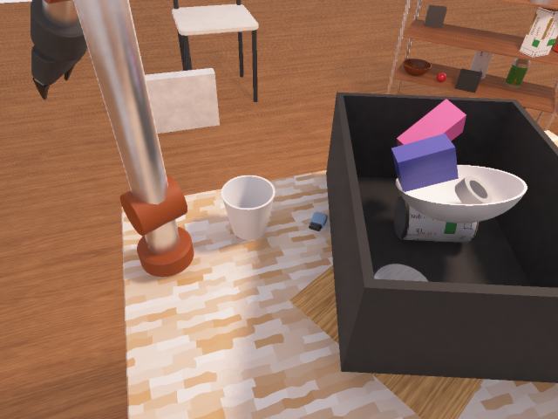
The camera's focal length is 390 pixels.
Tell me the distance from the viewpoint to the block at pixel column 425, row 162. In centimeters, please. -> 51.1
Camera distance of the plug at pixel column 317, row 221? In centimeters, please. -> 65.3
How much larger is the depth of the spot at pixel column 477, row 92 than that of the spot at pixel column 342, row 121? In centimeters, please. -> 117.2
